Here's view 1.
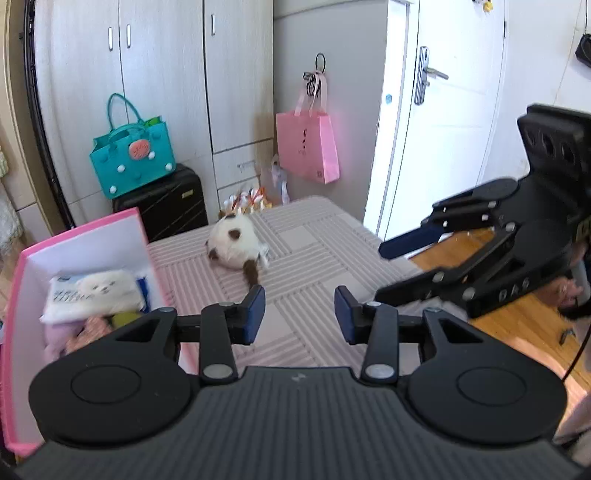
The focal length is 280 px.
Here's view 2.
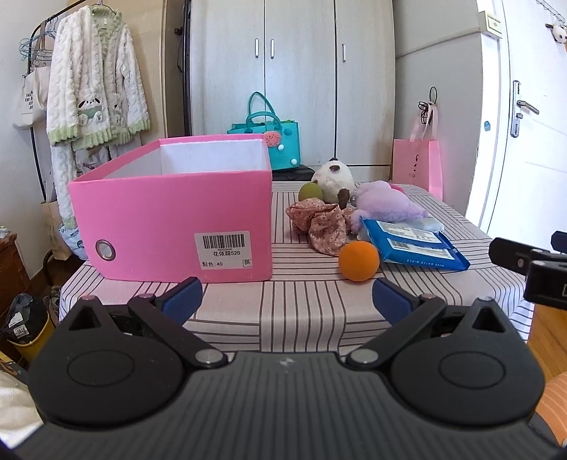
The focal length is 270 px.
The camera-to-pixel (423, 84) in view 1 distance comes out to 76 cm.
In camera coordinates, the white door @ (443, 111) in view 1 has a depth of 90 cm.
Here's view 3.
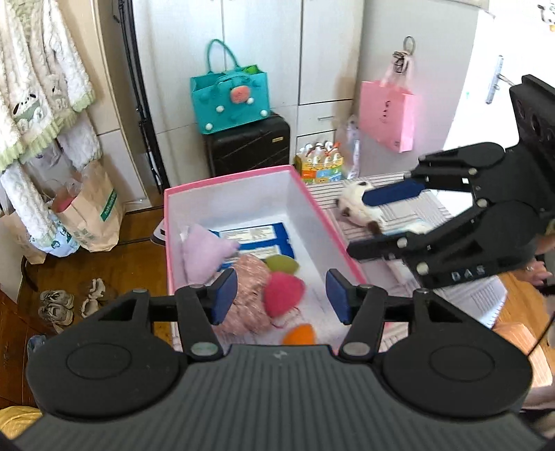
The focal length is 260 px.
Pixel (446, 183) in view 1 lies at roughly 116 cm from the camera.
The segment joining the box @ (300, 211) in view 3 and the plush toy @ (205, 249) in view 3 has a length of 15 cm.
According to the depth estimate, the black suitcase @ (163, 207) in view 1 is 88 cm from the camera.
